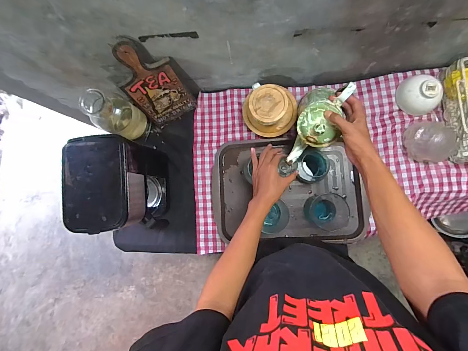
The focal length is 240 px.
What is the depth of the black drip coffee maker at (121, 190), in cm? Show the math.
Edge pixels: (62, 184), (167, 184)
Physical span: about 26.5 cm
Apparent span = 167 - 62 = 105 px
Depth = focal length * physical span / apparent span = 240 * 26.5 / 105 = 60.6 cm
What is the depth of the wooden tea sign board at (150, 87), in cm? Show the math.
Edge pixels: (117, 38), (188, 111)
Physical span: about 26.8 cm
Apparent span = sqrt((188 - 117)^2 + (111 - 38)^2) = 102 px
Depth = focal length * physical span / apparent span = 240 * 26.8 / 102 = 63.1 cm
